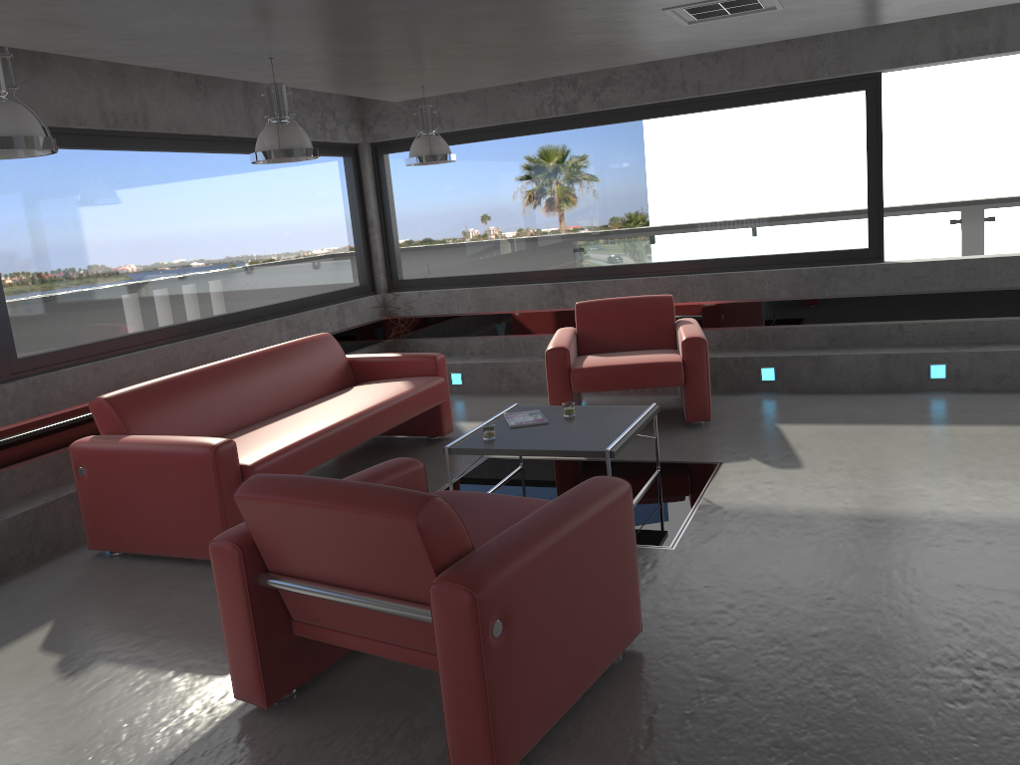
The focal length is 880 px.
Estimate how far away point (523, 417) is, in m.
5.365
